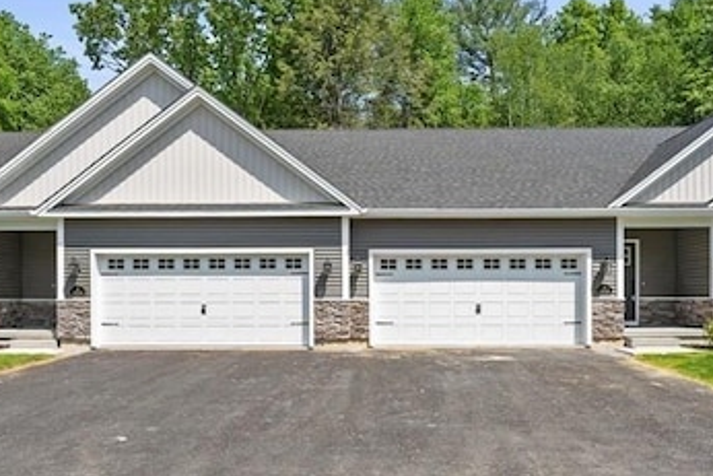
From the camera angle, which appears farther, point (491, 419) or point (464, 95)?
point (464, 95)

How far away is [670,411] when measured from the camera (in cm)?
1006

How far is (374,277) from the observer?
1835 centimetres

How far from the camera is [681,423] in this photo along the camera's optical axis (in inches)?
365

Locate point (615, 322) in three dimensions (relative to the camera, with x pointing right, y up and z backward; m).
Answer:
(5.73, -1.87, -17.91)

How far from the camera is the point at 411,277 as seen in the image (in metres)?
18.4

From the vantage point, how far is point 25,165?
19.4 meters

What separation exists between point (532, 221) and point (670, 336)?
392cm

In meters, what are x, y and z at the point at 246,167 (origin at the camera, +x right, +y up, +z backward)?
(-2.43, 1.54, -18.05)

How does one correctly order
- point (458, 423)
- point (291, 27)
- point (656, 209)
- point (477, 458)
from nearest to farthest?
point (477, 458) → point (458, 423) → point (656, 209) → point (291, 27)

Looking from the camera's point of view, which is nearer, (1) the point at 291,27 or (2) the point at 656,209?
(2) the point at 656,209

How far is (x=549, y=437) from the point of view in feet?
27.9

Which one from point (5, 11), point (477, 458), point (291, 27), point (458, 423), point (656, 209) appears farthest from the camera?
point (5, 11)

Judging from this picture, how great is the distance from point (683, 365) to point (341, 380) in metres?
6.16

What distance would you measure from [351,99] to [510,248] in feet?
70.2

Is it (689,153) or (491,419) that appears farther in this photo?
(689,153)

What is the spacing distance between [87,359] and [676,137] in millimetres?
15243

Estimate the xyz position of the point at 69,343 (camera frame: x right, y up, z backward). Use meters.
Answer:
(-6.27, -2.30, -17.77)

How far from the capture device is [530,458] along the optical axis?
24.8 ft

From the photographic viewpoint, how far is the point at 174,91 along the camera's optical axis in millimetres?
20440

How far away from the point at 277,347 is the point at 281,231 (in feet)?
8.29

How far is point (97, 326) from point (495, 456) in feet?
40.9

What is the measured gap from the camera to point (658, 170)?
18122mm
